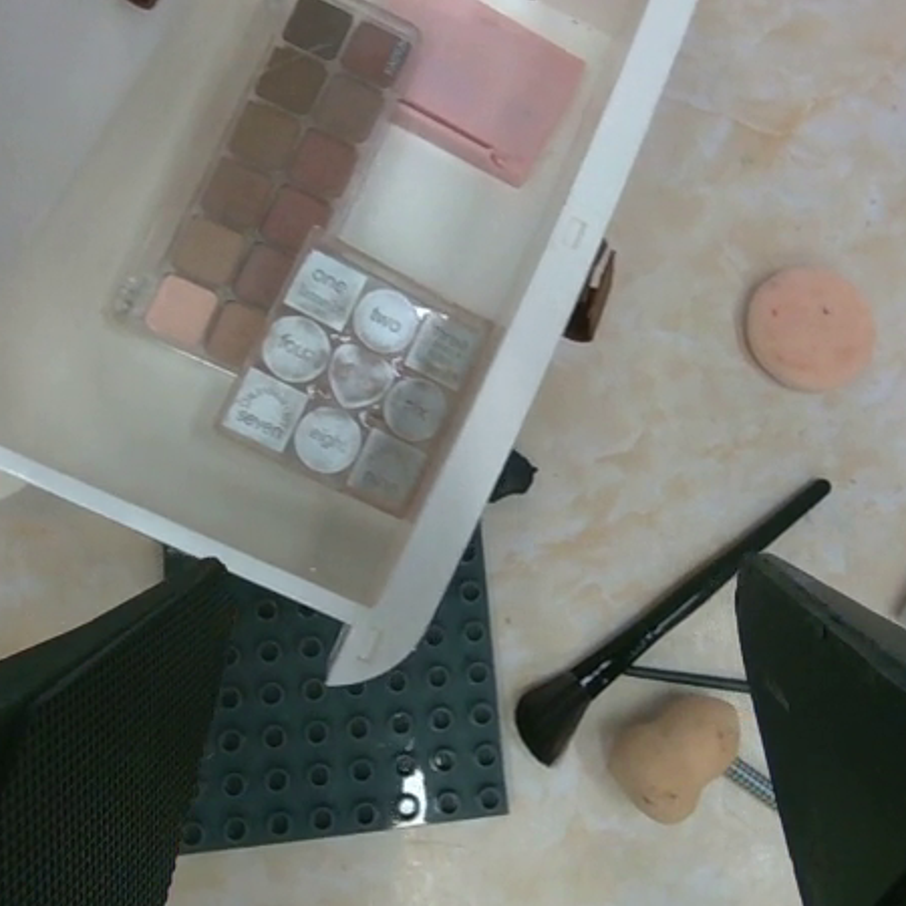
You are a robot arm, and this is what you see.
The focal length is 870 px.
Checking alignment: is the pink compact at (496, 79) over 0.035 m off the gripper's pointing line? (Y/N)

N

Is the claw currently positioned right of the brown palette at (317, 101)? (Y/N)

Y

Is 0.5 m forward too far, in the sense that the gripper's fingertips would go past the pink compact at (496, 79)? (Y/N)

Y

